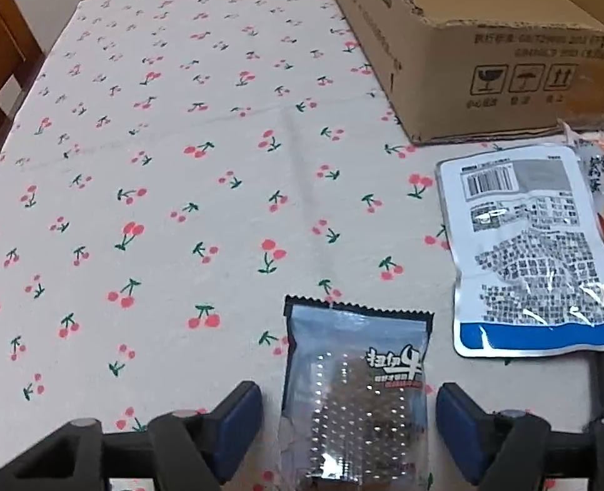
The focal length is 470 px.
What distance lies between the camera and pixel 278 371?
6.87 inches

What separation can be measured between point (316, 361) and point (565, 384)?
0.10 meters

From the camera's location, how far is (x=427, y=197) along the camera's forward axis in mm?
227

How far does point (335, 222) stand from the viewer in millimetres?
218

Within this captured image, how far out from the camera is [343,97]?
28.0 cm

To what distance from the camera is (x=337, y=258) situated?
0.21m

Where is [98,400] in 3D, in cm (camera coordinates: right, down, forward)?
(-8.4, 6.1, 17.0)

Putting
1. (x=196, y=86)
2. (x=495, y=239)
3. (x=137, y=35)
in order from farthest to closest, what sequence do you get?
(x=137, y=35) > (x=196, y=86) > (x=495, y=239)

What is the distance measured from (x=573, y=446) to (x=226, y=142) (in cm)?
22.9

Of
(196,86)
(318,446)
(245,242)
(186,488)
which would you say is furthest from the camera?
(196,86)

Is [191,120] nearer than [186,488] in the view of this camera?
No

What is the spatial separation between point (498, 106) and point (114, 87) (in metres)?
0.26

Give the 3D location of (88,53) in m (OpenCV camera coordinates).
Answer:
(-0.191, -0.170, 0.356)

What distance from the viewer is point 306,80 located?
29.5 centimetres

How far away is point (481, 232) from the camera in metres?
0.20

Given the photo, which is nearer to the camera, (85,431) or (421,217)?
(85,431)

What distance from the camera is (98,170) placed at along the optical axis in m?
0.26

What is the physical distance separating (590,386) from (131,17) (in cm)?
46.5

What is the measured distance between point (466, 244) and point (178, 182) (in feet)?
0.49

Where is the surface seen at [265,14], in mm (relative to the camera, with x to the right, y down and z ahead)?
(-35, -196, 361)

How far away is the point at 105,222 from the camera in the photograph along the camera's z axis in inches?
8.99

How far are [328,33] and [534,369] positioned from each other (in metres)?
0.29

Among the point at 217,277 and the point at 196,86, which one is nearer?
the point at 217,277
